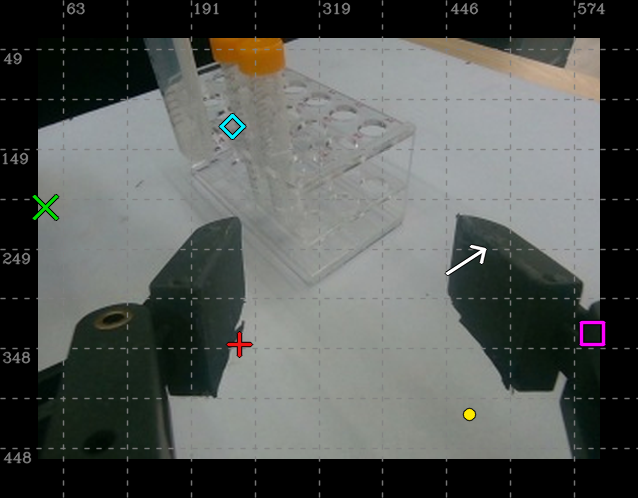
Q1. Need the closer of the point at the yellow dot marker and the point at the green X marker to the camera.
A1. point at the yellow dot marker

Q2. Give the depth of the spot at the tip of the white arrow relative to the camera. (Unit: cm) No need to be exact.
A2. 9

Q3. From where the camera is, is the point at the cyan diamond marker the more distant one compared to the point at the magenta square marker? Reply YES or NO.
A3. YES.

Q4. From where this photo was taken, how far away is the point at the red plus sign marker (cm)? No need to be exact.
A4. 20

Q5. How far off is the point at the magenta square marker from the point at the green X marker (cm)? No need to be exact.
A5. 34

